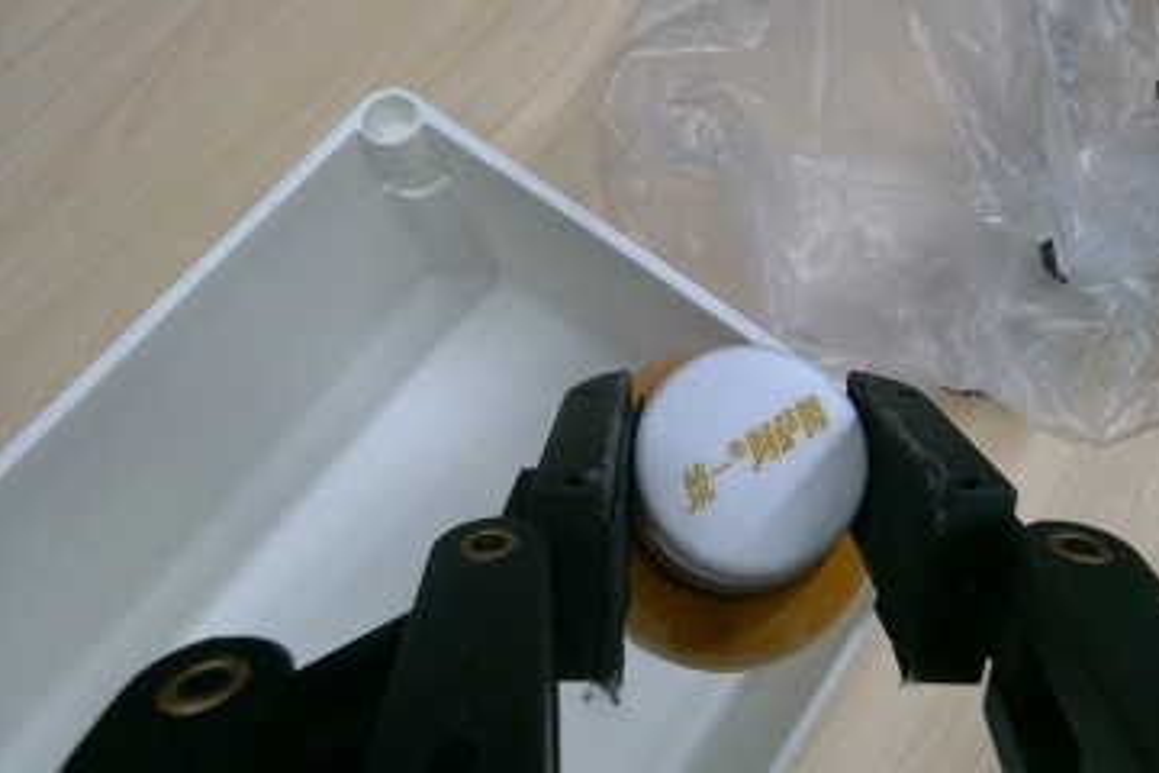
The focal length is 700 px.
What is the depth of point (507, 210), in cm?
21.5
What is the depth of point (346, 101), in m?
0.292
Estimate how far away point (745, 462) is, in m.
0.089
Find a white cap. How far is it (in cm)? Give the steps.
Position in the image: (751, 452)
Edges: (750, 346), (750, 591)
Apparent span = 591 − 346 = 245 px
Physical span ≈ 3.2 cm
Depth = focal length × physical span / apparent span = 700 × 3.2 / 245 = 9.1 cm
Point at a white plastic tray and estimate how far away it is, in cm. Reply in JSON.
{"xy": [307, 420], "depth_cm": 24.9}
